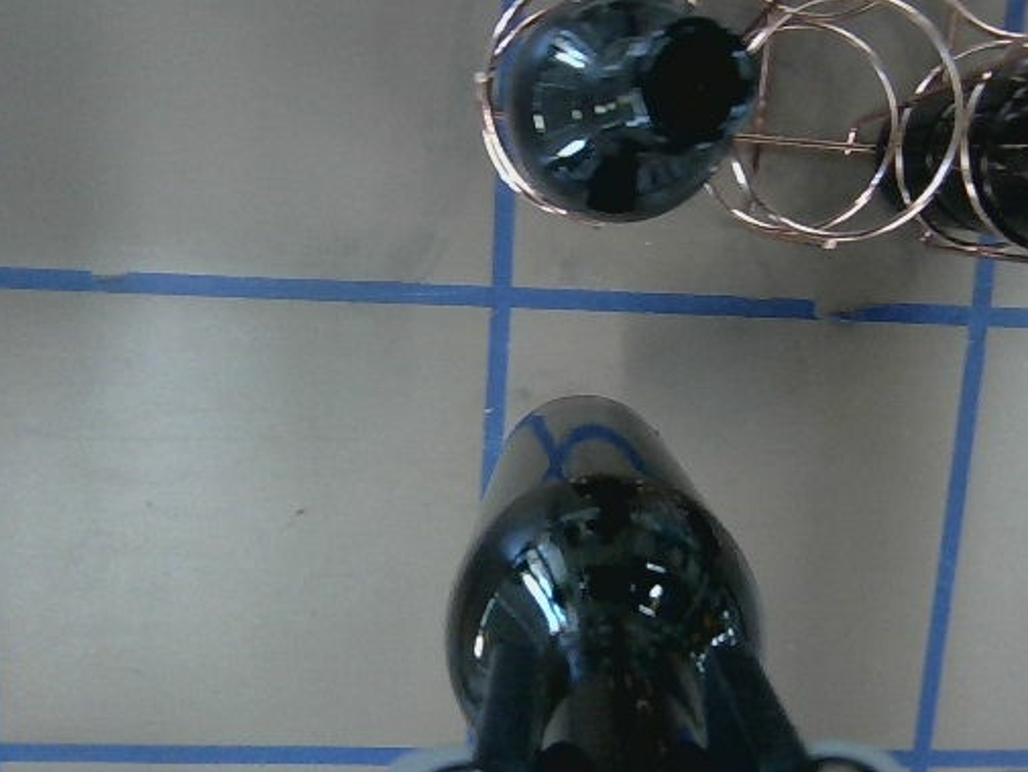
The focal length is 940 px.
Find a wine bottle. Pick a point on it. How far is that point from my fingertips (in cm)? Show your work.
Where the fingertips would meet: pixel (623, 704), depth ~ 16.0 cm
Wine bottle: pixel (632, 90), depth ~ 19.3 cm
Forward = object depth - fingertip depth = 19.3 - 16.0 = 3.3 cm
Right of the fingertips ~ 0.4 cm
Down from the fingertips ~ -11.3 cm
Distance = sqrt(forward**2 + right**2 + down**2) = sqrt(3.3**2 + 0.4**2 + (-11.3)**2) = 11.8 cm
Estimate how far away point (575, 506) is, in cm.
20.4
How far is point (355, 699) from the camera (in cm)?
47.8
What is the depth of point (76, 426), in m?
0.447
